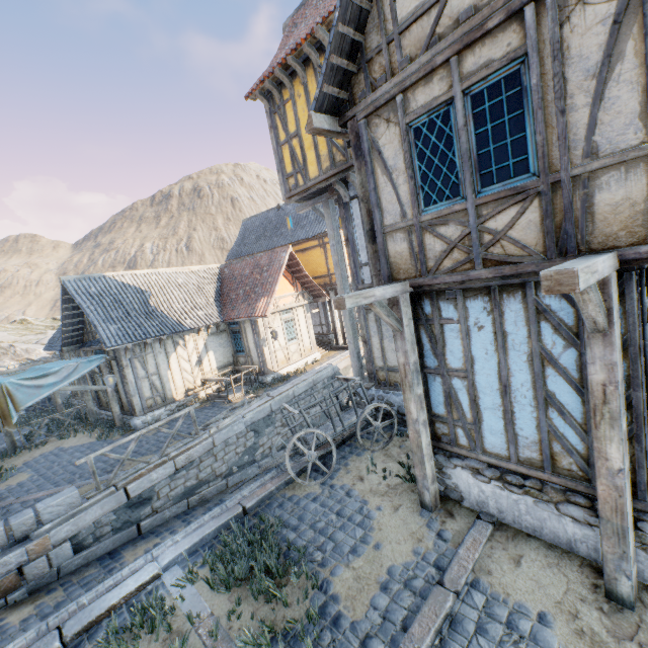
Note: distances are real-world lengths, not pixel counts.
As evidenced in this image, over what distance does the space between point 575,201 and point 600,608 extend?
475 centimetres

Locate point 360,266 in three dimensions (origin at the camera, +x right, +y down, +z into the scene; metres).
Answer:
(1.03, -1.59, 9.02)

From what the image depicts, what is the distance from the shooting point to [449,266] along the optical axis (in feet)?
15.9

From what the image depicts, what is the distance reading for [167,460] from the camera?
31.4 feet

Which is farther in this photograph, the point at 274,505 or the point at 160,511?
the point at 160,511

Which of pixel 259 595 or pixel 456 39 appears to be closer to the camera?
pixel 456 39

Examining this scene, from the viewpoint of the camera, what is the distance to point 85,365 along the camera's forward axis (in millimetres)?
12141

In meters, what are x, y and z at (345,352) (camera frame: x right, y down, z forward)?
(1.28, 1.69, 18.98)

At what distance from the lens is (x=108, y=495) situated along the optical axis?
8.32 metres

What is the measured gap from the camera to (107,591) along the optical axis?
17.2 feet

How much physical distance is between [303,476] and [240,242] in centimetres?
1910

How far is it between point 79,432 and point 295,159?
1406 centimetres

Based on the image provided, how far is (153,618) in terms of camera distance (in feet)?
15.4

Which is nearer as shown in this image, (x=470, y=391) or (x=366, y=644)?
(x=366, y=644)

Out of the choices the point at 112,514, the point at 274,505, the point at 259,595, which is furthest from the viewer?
the point at 112,514

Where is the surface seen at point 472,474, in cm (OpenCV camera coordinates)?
(253, 257, 553)

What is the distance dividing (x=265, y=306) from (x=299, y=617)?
1155 centimetres

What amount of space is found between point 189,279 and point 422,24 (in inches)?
601

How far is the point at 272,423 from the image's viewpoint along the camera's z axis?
13.1m

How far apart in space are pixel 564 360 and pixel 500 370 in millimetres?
807

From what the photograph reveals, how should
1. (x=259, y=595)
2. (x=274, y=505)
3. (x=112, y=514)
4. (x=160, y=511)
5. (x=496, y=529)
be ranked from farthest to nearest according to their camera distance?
(x=160, y=511)
(x=112, y=514)
(x=274, y=505)
(x=496, y=529)
(x=259, y=595)

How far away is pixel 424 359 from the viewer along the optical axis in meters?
5.80

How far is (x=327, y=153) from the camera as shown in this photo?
27.1ft
